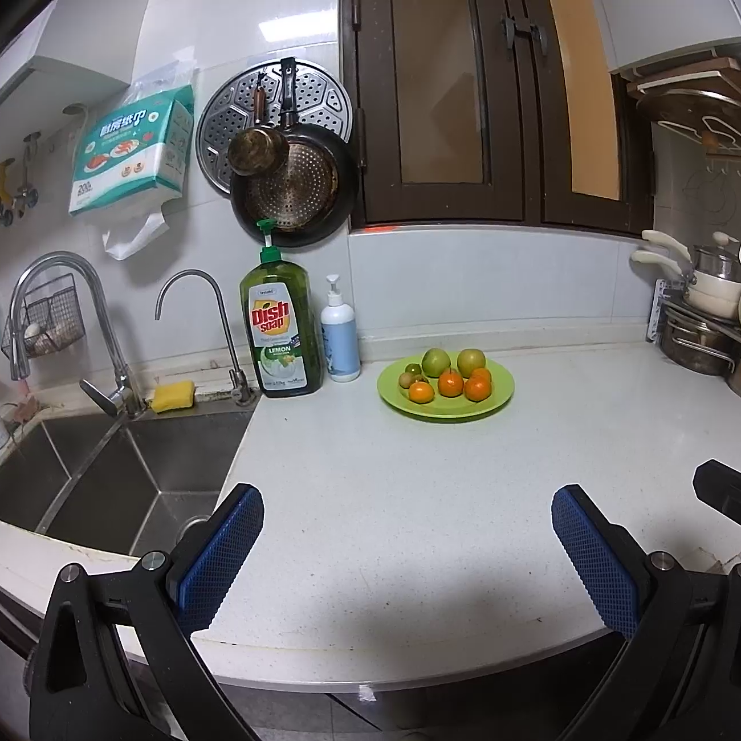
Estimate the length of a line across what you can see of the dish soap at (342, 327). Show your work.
True size ≈ 5.8 cm
Edges: (321, 330), (355, 326)
Apparent size = √((355 - 321)² + (330 - 326)²) = 34 px
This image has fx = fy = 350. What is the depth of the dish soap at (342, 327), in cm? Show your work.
Depth = focal length · true size / apparent size = 350 · 5.8 / 34 = 59.7 cm
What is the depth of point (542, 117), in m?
0.55
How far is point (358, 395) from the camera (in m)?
0.58
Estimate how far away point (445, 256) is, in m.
0.63
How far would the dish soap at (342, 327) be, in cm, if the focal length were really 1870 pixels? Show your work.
Depth = focal length · true size / apparent size = 1870 · 5.8 / 34 = 319.0 cm
